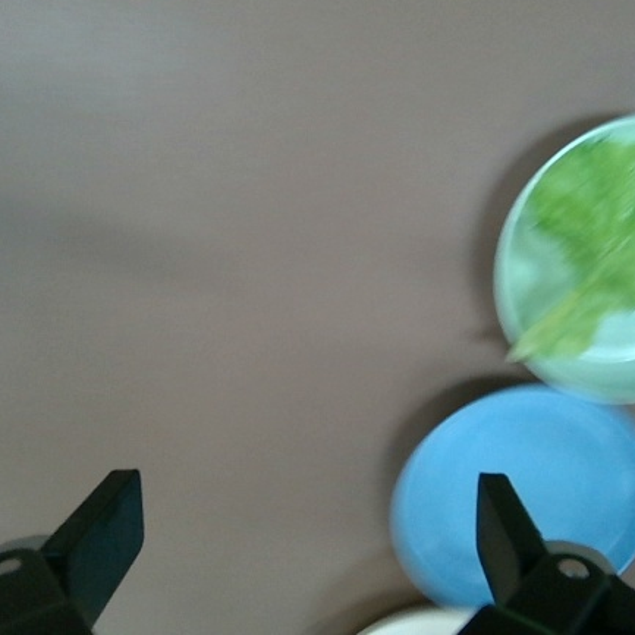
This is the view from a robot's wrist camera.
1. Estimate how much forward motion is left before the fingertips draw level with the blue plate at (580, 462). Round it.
Around 27 cm forward.
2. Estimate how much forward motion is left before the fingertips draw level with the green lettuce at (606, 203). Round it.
Around 23 cm forward.
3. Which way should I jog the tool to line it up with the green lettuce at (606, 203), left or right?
Right for the green lettuce at (606, 203).
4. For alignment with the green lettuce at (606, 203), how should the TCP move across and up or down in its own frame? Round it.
The gripper should go 19 cm right and 10 cm up.
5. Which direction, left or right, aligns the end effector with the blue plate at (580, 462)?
Right, I think.
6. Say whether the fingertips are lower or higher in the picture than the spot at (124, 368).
The fingertips are lower in the picture.
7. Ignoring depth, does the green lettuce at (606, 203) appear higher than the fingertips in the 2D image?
Yes.
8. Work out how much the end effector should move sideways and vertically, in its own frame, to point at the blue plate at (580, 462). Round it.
Aligning the claw with the blue plate at (580, 462) in gripper coordinates takes 19 cm right and 10 cm down.
